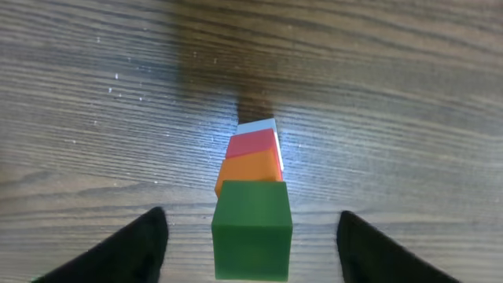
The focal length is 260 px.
1. From the jaws, how far left or right is the orange cube located at (247,170) (cm)? Reply in plain English.
Taken left-right from the claw, the orange cube located at (247,170) is located 0.2 centimeters to the left.
2. how far in front of the tool tip is the orange cube located at (247,170), along the approach
[cm] Reply in plain English.
In the gripper's forward direction, the gap from the tips to the orange cube located at (247,170) measures 2.1 centimeters.
3. Which one's nearer to the gripper jaws — the green cube located at (253,228) or the pale blue cube located at (257,125)? Reply in plain English.
Checking the green cube located at (253,228) against the pale blue cube located at (257,125), the one nearer my gripper is the green cube.
4. Quick one: gripper-relative move to the red cube located at (253,145), all three components (cm)? Reply in plain English.
Relative to the gripper's fingertips, the red cube located at (253,145) is positioned 0.0 centimeters to the right, 1.0 centimeters up and 4.4 centimeters forward.
5. Which way, up or down in the wrist camera picture, should the jaws move so they point straight at the orange cube located at (247,170)? Reply in plain English.
In the camera picture, the jaws need to travel toward the orange cube located at (247,170) by going up.
